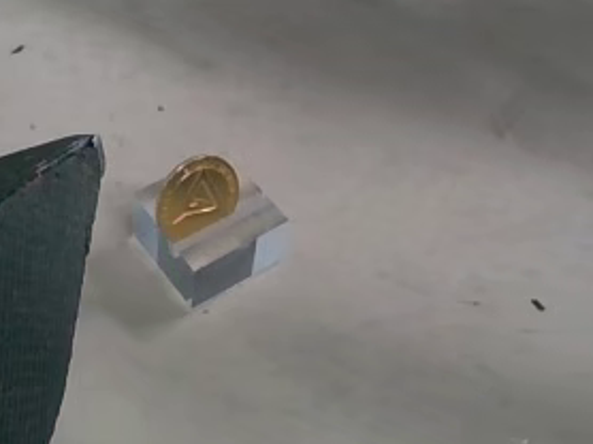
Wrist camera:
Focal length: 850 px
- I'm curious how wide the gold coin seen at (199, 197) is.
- 2.2 cm wide.
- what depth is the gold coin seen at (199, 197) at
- I'd say 21.4 cm.
